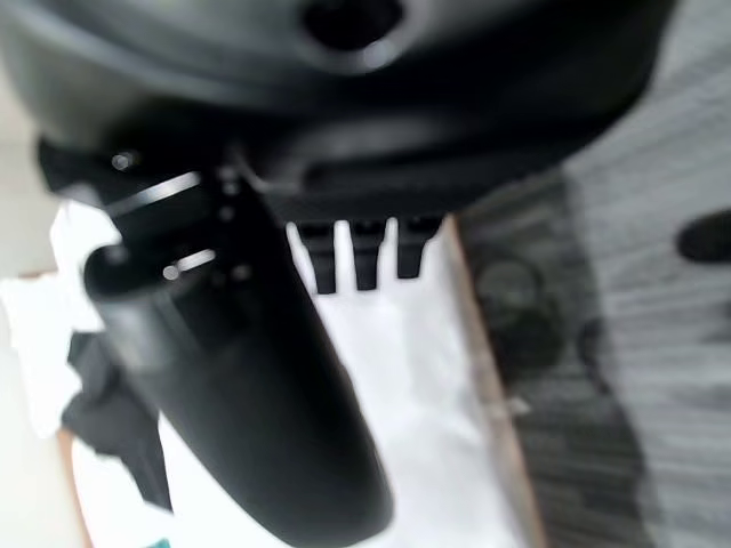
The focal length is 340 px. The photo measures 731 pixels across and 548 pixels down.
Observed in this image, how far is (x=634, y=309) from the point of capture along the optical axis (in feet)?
1.980

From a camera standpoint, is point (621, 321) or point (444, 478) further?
point (621, 321)

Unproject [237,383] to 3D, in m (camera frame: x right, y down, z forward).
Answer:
(-0.022, 0.017, 0.061)

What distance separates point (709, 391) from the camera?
54.3cm

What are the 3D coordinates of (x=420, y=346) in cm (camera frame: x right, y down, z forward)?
(4.8, 5.1, 28.9)

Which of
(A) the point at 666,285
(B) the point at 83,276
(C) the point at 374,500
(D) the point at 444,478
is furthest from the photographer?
(A) the point at 666,285

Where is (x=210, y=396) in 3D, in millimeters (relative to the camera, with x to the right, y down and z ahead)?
(-27, 20, 61)

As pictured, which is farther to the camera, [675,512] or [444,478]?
[675,512]

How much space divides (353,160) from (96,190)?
4.0 cm

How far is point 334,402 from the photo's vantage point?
0.238 ft

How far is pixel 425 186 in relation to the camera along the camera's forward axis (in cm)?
6.7

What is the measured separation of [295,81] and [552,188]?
74.9cm

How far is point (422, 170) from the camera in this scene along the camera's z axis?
5.7 cm

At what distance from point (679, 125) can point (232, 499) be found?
728 mm

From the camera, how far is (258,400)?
0.207 feet

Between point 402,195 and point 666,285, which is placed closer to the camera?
point 402,195

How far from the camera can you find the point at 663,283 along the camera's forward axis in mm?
567

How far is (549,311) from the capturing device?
722 mm

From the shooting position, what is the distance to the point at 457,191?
0.072 metres

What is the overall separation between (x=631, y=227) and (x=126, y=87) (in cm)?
72.9

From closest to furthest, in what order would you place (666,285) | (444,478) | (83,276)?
(83,276) → (444,478) → (666,285)

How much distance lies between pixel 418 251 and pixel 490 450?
22.6 centimetres

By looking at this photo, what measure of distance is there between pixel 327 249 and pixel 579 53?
0.105m
